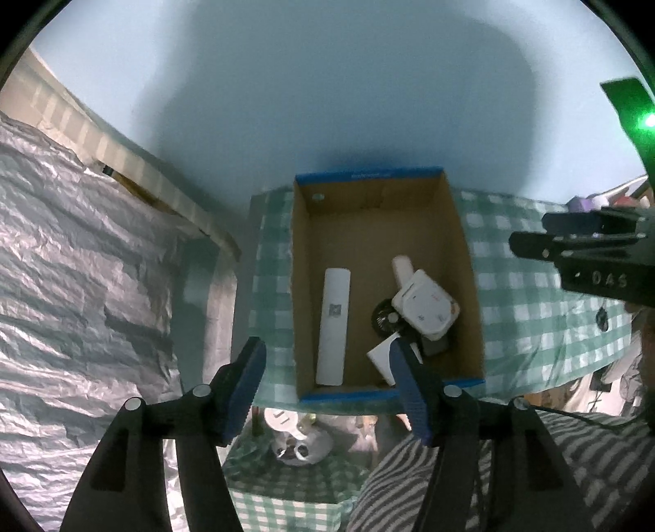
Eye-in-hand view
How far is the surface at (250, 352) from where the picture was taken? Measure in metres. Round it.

about 0.10 m

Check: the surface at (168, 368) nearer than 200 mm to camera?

no

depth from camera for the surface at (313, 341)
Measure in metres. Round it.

about 0.38 m

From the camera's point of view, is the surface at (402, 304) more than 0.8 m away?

no

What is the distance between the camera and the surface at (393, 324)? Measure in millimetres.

about 351 mm

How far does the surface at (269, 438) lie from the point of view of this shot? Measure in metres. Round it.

about 0.86 m

